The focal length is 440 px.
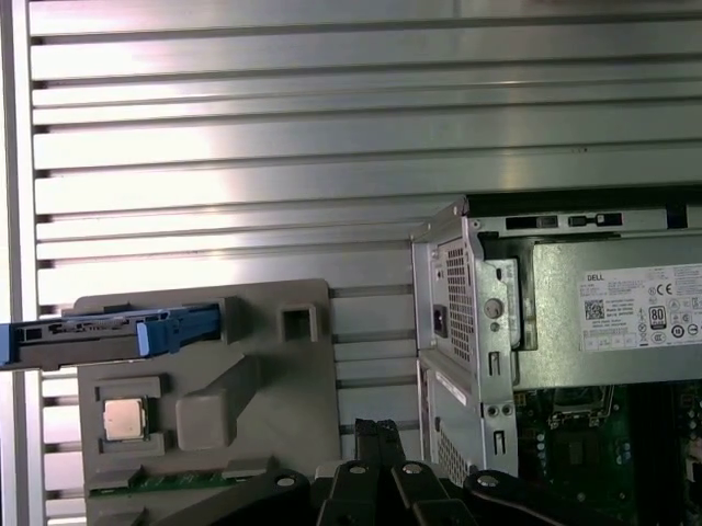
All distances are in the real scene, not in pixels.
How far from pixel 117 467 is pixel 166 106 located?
31.3 centimetres

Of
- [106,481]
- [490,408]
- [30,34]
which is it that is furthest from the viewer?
[30,34]

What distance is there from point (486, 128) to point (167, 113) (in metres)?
0.285

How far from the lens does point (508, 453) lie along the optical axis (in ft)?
0.678

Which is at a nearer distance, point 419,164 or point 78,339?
point 78,339

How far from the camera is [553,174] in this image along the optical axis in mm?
389

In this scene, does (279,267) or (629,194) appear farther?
(279,267)

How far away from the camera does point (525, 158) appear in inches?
15.32

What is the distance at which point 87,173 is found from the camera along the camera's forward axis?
379 mm

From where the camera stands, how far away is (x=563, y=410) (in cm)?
35.9

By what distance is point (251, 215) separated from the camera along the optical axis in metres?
0.381

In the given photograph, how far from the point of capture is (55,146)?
0.378m

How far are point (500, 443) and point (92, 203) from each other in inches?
14.65

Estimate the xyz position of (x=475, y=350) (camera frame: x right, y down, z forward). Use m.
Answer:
(0.060, 0.040, 0.211)

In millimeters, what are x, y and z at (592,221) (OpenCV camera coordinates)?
(122, -23, 217)

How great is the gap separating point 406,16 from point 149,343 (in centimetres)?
34.9

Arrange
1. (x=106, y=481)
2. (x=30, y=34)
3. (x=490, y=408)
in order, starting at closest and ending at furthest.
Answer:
(x=490, y=408) < (x=106, y=481) < (x=30, y=34)

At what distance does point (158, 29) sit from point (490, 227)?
35.0 centimetres

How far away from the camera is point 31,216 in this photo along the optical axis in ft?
1.232

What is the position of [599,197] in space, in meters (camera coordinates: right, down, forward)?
(0.125, -0.035, 0.217)

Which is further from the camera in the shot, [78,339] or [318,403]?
[318,403]

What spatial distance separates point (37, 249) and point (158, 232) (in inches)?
4.19

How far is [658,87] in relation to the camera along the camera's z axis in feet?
1.294
